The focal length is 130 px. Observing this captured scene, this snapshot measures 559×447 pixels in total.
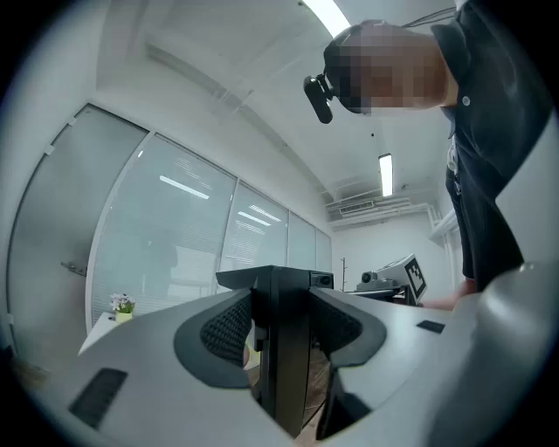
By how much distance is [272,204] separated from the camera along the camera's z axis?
1979 mm

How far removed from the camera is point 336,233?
3671 millimetres

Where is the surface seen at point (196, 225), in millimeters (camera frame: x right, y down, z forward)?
(-789, 16, 1118)

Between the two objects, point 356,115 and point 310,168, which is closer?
point 356,115

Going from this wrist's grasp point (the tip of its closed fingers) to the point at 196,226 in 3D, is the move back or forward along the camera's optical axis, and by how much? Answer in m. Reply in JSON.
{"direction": "forward", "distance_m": 1.007}

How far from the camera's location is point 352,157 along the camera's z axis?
2230 mm

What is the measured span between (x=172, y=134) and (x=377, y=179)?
3.746 metres

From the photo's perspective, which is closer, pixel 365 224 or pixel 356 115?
pixel 356 115

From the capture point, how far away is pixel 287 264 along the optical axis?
1.999 meters

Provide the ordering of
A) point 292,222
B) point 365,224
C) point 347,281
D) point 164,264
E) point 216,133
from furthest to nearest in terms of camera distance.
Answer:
point 365,224, point 347,281, point 292,222, point 216,133, point 164,264

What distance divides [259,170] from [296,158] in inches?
41.80

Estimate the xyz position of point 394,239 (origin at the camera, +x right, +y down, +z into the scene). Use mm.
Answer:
(2915, 400, 2739)

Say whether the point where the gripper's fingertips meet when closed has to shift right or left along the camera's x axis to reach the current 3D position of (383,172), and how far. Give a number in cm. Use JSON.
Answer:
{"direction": "right", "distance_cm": 164.7}

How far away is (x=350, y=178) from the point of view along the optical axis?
2.739 metres

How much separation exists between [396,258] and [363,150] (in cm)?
263.0

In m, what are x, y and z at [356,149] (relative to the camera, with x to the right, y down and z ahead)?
(1.421, -1.382, 2.055)

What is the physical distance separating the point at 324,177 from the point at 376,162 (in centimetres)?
114.3

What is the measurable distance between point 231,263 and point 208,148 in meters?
1.320

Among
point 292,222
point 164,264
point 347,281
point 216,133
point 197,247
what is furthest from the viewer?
point 347,281

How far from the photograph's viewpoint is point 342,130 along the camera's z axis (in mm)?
1773

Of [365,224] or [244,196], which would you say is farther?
[365,224]

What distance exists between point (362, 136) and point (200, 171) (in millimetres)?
2489

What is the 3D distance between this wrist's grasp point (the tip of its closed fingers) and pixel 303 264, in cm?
236.5

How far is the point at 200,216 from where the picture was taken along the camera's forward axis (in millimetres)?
1162

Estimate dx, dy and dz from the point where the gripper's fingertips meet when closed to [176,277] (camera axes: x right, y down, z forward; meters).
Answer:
(-0.880, 0.397, 0.793)

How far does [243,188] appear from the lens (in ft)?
5.294

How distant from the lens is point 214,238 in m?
1.236
